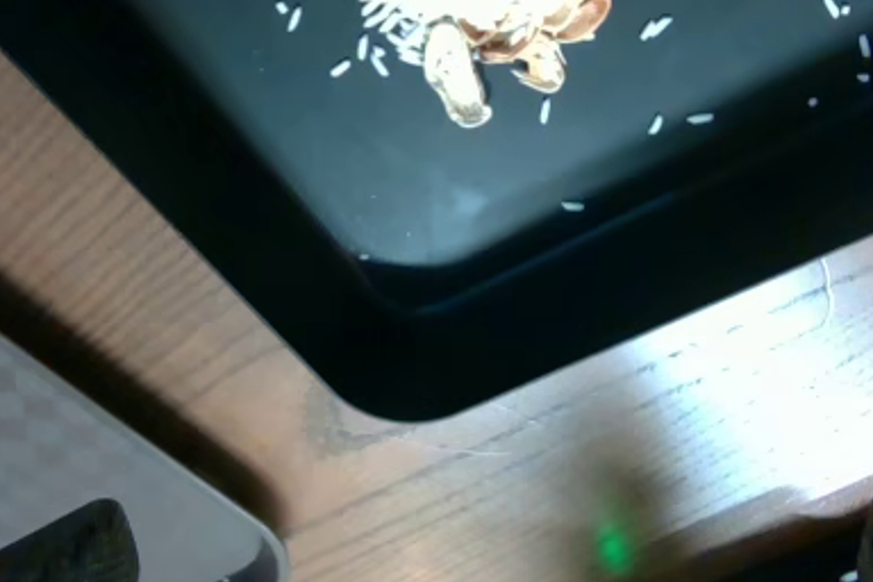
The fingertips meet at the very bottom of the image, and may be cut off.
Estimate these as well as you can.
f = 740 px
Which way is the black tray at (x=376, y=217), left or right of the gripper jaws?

left

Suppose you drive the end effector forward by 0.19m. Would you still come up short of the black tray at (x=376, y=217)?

No.

